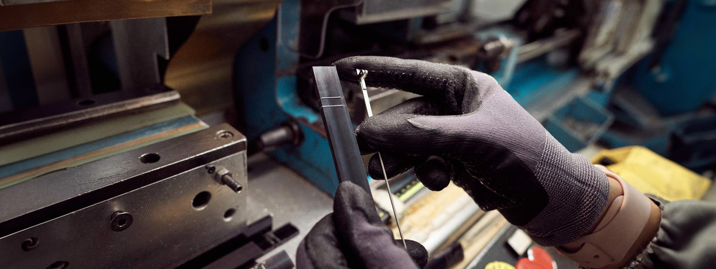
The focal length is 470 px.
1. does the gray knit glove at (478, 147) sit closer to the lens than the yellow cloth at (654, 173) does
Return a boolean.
True
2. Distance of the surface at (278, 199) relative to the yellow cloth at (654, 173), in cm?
Approximately 46.2 centimeters
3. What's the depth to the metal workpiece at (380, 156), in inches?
Approximately 11.7 inches
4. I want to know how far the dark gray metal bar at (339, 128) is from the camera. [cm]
Approximately 27.8 centimeters
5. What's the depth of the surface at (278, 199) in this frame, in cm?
Approximately 47.5 centimeters
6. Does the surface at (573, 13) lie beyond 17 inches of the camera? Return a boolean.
True
